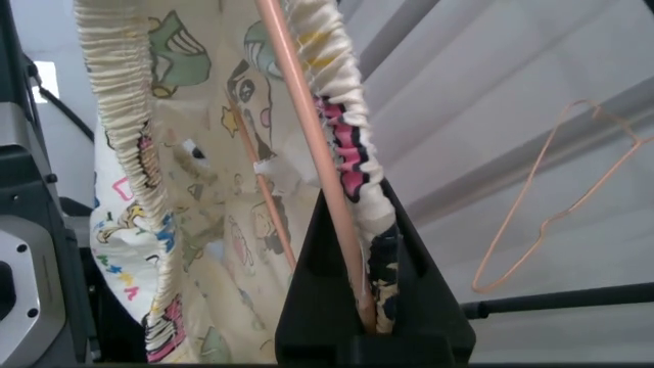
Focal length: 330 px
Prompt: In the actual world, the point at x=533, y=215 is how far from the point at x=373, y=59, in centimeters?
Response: Around 76.0 centimeters.

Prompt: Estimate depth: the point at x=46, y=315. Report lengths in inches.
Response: It's about 11.6 inches away.

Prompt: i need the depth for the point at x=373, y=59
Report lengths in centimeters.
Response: Maybe 123.3 centimeters.

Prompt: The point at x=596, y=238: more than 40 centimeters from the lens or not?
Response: yes

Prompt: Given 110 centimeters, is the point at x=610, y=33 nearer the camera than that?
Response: yes

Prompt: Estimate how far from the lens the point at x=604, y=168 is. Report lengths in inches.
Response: Depth: 27.0 inches.

